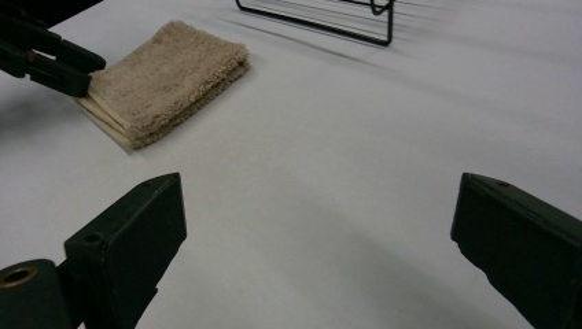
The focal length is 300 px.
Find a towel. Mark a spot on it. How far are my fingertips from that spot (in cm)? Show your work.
Where the fingertips would meet: at (313, 187), depth ≈ 11.2 cm
Towel: at (154, 88), depth ≈ 25.2 cm
Ahead = object depth - fingertip depth = 25.2 - 11.2 = 14.0 cm
Right of the fingertips ≈ -12.4 cm
Down from the fingertips ≈ -7.4 cm
Total distance = sqrt(ahead^2 + right^2 + down^2) = sqrt(14.0^2 + (-12.4)^2 + (-7.4)^2) = 20.1 cm
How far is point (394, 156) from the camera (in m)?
0.18
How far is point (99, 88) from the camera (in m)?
0.26
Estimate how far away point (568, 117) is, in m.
0.17
